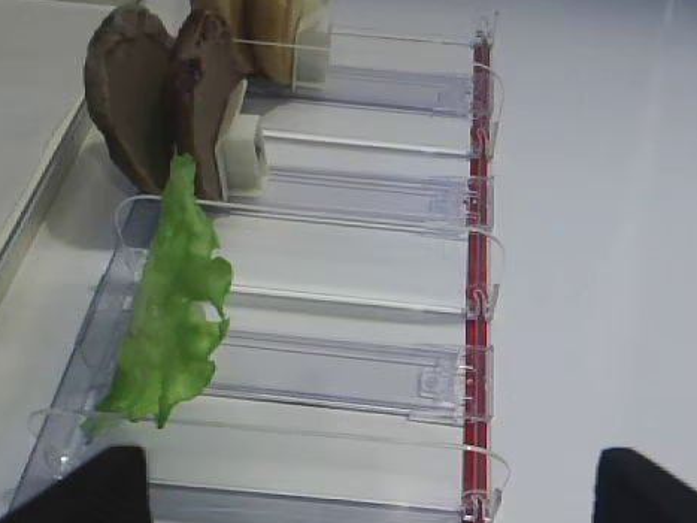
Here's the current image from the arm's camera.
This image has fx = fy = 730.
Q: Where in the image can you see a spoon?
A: Can't see any spoon.
